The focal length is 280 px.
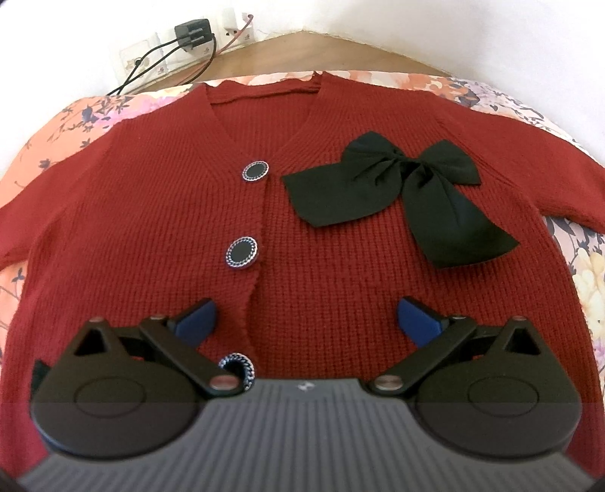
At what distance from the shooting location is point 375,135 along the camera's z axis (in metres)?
0.236

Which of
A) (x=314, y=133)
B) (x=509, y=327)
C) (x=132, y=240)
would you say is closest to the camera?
(x=509, y=327)

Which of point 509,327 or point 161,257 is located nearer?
point 509,327

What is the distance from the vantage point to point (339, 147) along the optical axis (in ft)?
0.755

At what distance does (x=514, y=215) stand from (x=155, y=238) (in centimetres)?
26.5

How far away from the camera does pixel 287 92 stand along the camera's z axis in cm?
28.7

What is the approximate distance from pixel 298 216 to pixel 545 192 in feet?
0.761

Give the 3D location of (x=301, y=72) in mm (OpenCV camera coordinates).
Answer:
(-8, -218, 332)

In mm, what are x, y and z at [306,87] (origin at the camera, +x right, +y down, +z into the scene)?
(-1, -169, 290)

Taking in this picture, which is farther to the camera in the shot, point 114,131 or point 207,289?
point 114,131

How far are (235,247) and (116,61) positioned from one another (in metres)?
0.421

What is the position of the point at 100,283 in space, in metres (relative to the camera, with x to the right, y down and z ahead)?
(-0.142, 0.032, 0.154)

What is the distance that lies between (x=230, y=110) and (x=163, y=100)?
11.7 centimetres

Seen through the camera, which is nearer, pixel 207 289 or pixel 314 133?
pixel 207 289

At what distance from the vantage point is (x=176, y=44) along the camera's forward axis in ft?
1.206

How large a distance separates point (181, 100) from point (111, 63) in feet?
0.679

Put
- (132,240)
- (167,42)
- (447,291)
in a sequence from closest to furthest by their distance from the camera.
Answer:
(447,291) → (132,240) → (167,42)

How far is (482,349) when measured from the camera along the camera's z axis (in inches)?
3.16

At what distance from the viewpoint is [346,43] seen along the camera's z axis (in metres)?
0.463

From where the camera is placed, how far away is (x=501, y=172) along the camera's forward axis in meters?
0.202

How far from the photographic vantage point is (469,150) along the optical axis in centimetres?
22.0

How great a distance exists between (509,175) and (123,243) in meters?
0.321

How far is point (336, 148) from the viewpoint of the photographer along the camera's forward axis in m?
0.229
